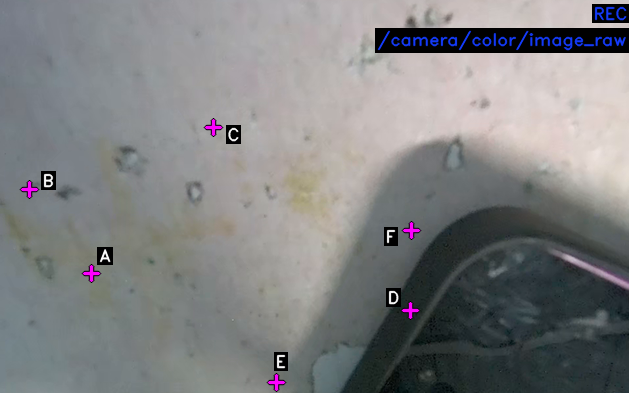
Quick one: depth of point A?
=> 7.5 centimeters from the camera.
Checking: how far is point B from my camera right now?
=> Estimated at 7.1 centimeters.
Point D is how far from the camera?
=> I'd say 7.9 centimeters.
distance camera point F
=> 7.9 centimeters, roughly.
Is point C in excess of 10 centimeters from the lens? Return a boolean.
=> false
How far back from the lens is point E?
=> That's 8.5 centimeters.
